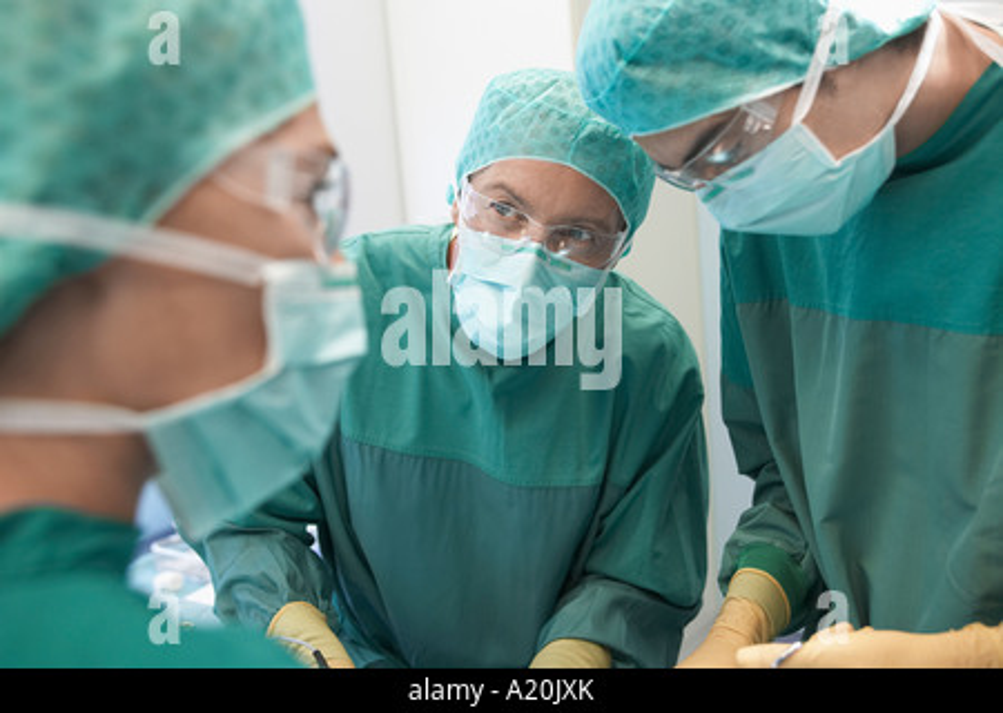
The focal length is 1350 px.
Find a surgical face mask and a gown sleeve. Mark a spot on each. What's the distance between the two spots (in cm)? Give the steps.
Surgical face mask: pixel (518, 292), depth ≈ 121.9 cm
Gown sleeve: pixel (268, 560), depth ≈ 122.4 cm
Gap across the image ≈ 33.2 cm
Depth gap = 122.4 - 121.9 = 0.5 cm
Straight-line distance = √(gap across the image² + depth gap²) = √(33.2² + 0.5²) = 33.2 cm
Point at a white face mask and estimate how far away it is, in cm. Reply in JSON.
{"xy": [810, 165], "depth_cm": 106.9}
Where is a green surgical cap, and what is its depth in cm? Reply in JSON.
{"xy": [556, 137], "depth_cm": 122.7}
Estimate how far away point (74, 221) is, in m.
0.79
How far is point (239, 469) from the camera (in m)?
0.88
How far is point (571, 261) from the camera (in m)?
1.23
